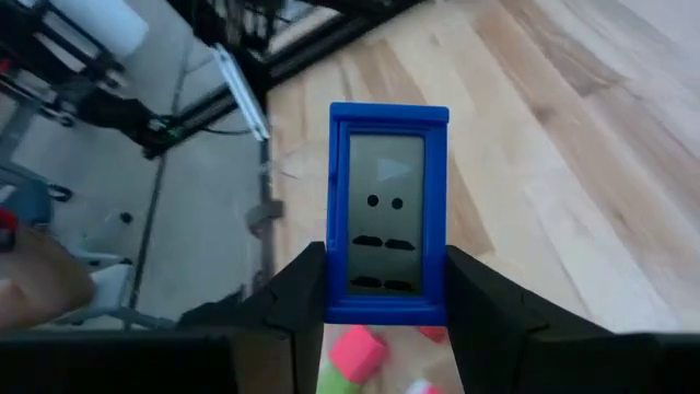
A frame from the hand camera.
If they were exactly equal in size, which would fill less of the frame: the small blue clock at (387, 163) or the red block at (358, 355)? The red block.
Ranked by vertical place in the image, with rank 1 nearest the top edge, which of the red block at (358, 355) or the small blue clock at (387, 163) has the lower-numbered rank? The small blue clock.
